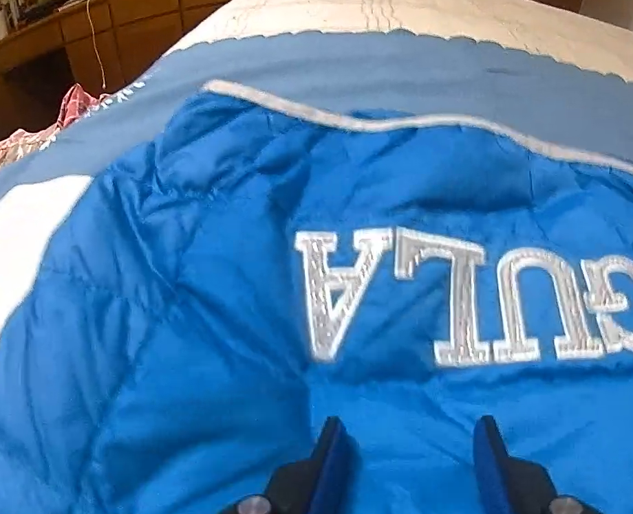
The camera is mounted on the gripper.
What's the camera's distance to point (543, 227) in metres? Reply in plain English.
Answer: I'd estimate 0.172 meters.
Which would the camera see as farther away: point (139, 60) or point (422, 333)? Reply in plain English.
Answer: Point (139, 60) is further.
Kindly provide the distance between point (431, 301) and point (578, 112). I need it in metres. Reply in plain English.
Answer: roughly 0.343 meters
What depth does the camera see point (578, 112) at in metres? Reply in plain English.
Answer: That's 0.351 meters.
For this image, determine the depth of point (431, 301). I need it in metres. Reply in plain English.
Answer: Roughly 0.146 meters from the viewpoint.
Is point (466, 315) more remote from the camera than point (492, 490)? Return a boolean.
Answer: True
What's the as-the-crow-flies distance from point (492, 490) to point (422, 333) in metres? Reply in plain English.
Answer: Approximately 0.066 meters.
